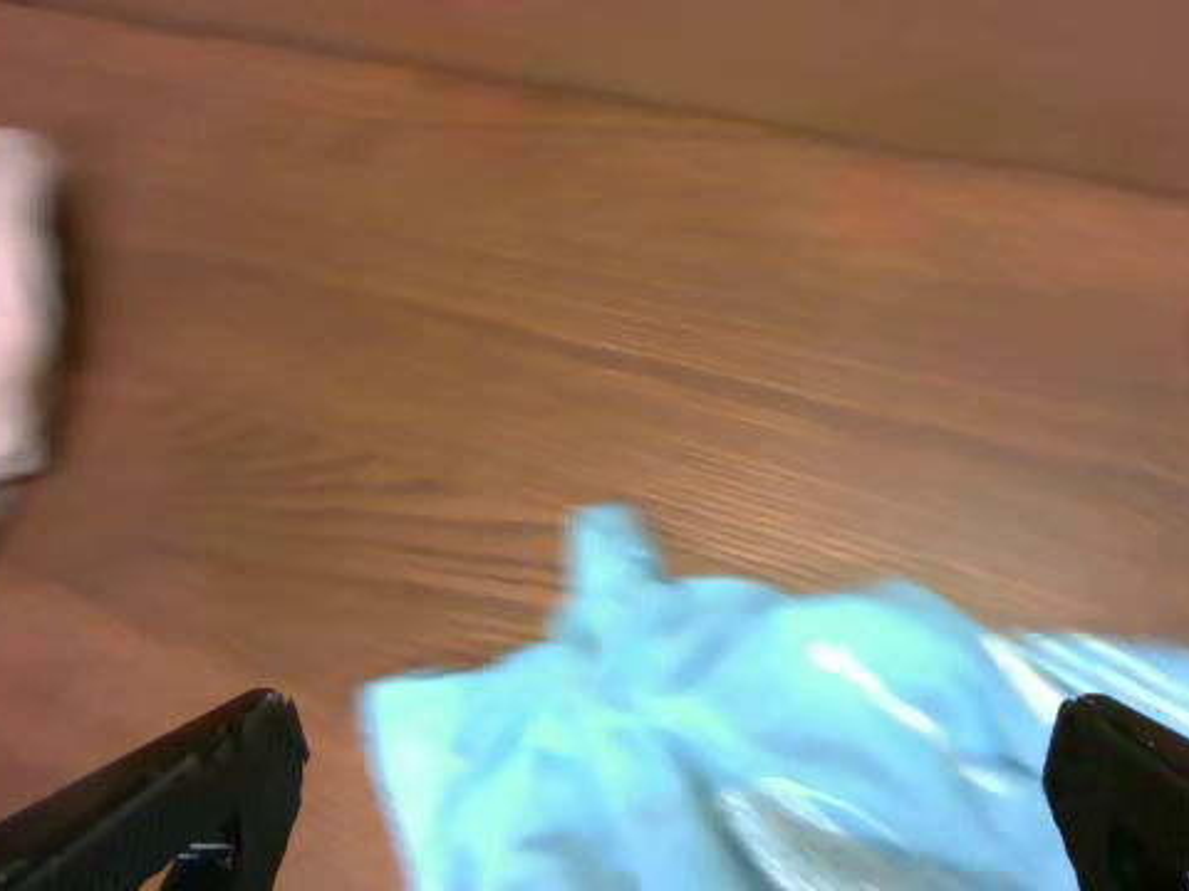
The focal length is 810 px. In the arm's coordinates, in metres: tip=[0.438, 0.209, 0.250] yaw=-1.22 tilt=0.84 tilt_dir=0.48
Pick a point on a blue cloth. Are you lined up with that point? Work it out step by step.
Blue cloth: at (744, 738)
Going straight down, the gripper lands at: (760, 770)
Error right in the image ≈ -0.006 m
Error up in the image ≈ 0.011 m
Image right, in the arm's axes = (cos(yaw), sin(yaw)) = (cos(-1.22), sin(-1.22)) = (0.344, -0.939)
Image up, in the arm's axes = (-sin(yaw), cos(yaw)) = (0.939, 0.344)
Move = error right × image right + error up × image up = -0.006 × (0.344, -0.939) + 0.011 × (0.939, 0.344) = (0.008, 0.009) m
Goal = tip + move = (0.438, 0.209) + (0.008, 0.009) = (0.446, 0.218) m
Distance to move = √(0.008² + 0.009²) = 0.012 m
Lined up (within 0.02 m)? 0.012 < 0.02, so yes
